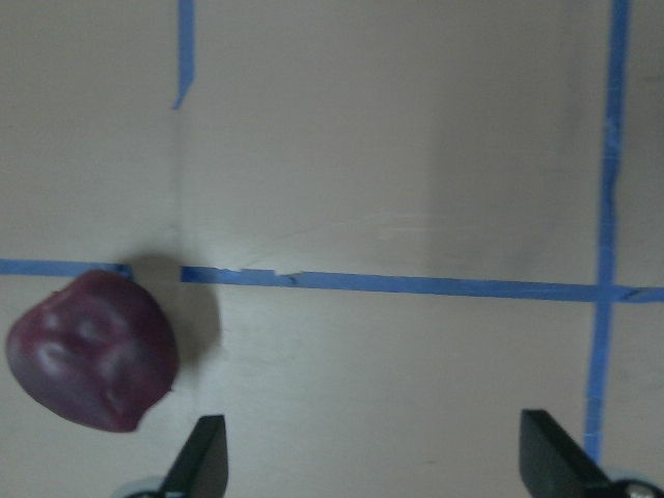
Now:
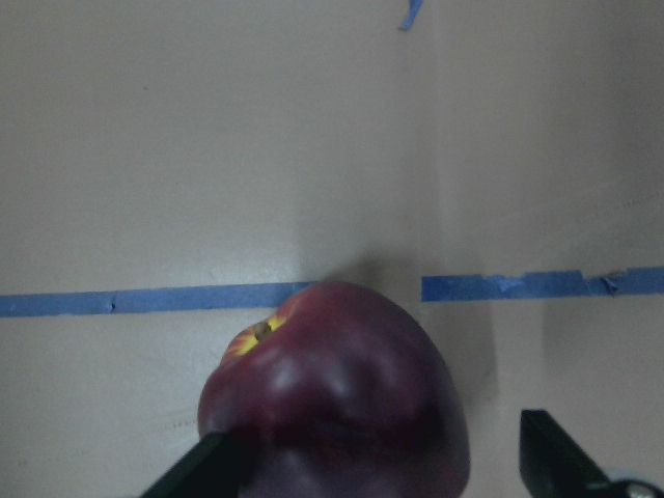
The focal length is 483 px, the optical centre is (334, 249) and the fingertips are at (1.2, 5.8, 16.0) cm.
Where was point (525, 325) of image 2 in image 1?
[241, 301]
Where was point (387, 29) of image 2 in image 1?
[163, 107]
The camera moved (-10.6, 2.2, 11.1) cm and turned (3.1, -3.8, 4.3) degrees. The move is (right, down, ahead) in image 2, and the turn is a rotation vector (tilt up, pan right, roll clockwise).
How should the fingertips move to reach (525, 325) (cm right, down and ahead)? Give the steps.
Match in image 1: (241, 301)
Lens distortion: small
Corrected for the turn = (241, 301) rotated by (-3.1, 3.8, -4.3) degrees = (278, 333)
Shift in x = 278 - 525 = -247 px
Pixels from centre = 278 - 334 = -56 px
Depth = (focal length · move right - pixels from centre · move ahead) / shift = (483 · (-10.6) - (-56) · 11.1) / (-247) = (-5119.8 - (-621.6)) / (-247) = -4498.2 / (-247) = 18.2 cm
Right of the camera = (x - centre x) · depth / focal length = (525 - 334) · 18.2 / 483 = 7.2 cm
Down from the camera = (y - centre y) · depth / focal length = (325 - 249) · 18.2 / 483 = 2.9 cm
From the fingertips = (right, down, depth) - fingertips = (7.2, 2.9, 18.2) - (1.2, 5.8, 16.0) = (6.0, -2.9, 2.2) cm
Between the fingers? no
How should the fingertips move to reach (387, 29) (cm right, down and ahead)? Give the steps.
Match in image 1: (163, 107)
Lens distortion: small
Corrected for the turn = (163, 107) rotated by (-3.1, 3.8, -4.3) degrees = (192, 149)
Shift in x = 192 - 387 = -195 px
Pixels from centre = 192 - 334 = -142 px
Depth = (focal length · move right - pixels from centre · move ahead) / shift = (483 · (-10.6) - (-142) · 11.1) / (-195) = (-5119.8 - (-1576.2)) / (-195) = -3543.6 / (-195) = 18.2 cm
Right of the camera = (x - centre x) · depth / focal length = (387 - 334) · 18.2 / 483 = 2.0 cm
Down from the camera = (y - centre y) · depth / focal length = (29 - 249) · 18.2 / 483 = -8.3 cm
From the fingertips = (right, down, depth) - fingertips = (2.0, -8.3, 18.2) - (1.2, 5.8, 16.0) = (0.8, -14.1, 2.2) cm
Between the fingers? no
